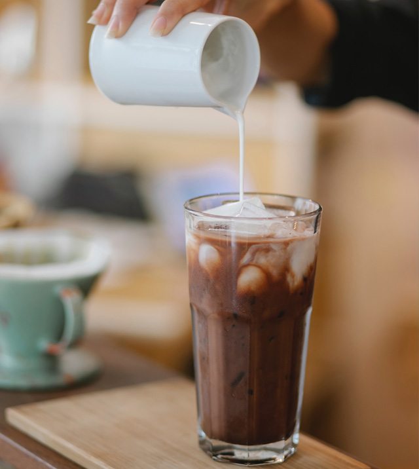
I'm trying to figure out if the glass base @ [247, 452] or the mug handle @ [69, 320] is closer to the camera. Which? glass base
How much distance lies between the glass base @ [247, 452] and the glass rim @ [251, 218], point to point, in cm? Number only. 14.4
Please tell me the depth of the iced chocolate drink @ [250, 320] as seen from the camera. [cm] Number only. 57.1
